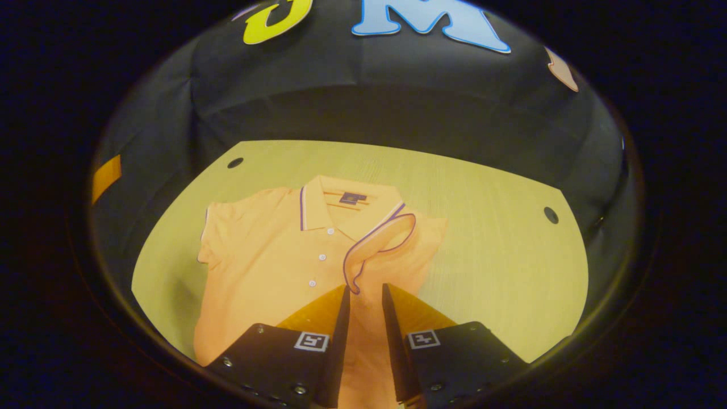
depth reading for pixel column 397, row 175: 38 cm
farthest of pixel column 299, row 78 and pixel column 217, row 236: pixel column 299, row 78
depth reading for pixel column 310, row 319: 9 cm
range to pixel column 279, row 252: 25 cm
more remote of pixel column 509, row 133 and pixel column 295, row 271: pixel column 509, row 133
